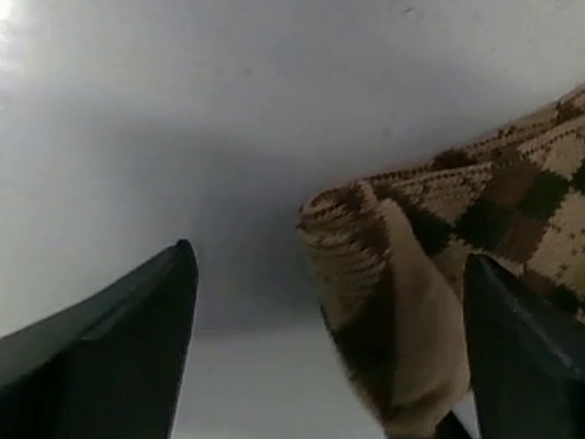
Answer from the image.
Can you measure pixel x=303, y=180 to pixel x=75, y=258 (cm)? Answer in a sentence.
Pixel x=75, y=258 lies at a distance from pixel x=303, y=180 of about 5.4 cm.
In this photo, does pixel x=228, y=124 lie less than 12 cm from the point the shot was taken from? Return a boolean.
False
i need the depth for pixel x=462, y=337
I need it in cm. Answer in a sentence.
Relative to the camera, pixel x=462, y=337 sits at a depth of 15.6 cm.
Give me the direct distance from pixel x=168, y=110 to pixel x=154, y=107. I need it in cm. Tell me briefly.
The distance from pixel x=168, y=110 to pixel x=154, y=107 is 0.3 cm.
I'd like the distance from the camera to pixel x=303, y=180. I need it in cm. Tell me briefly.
Pixel x=303, y=180 has a depth from the camera of 15.7 cm.
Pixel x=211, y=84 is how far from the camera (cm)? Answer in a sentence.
The distance from the camera to pixel x=211, y=84 comes out to 14.2 cm.
